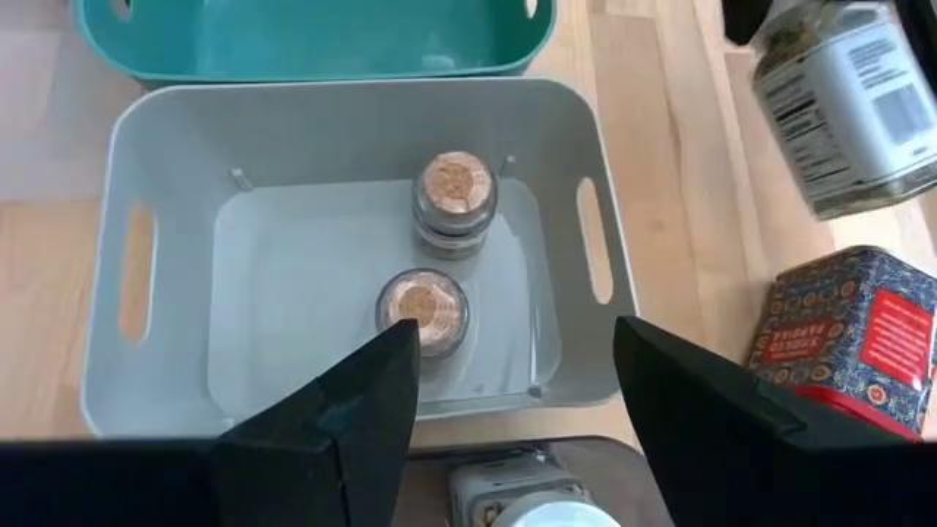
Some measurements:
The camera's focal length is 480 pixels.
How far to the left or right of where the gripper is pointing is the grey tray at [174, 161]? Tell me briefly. Something like 13.9 centimeters to the left.
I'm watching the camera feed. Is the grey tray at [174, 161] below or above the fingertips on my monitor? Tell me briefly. The grey tray at [174, 161] appears above the fingertips in the image.
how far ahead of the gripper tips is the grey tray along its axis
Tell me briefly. About 11.3 centimeters along the axis.
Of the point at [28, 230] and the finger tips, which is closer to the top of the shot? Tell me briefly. The point at [28, 230] is nearer the top of the shot than the finger tips.
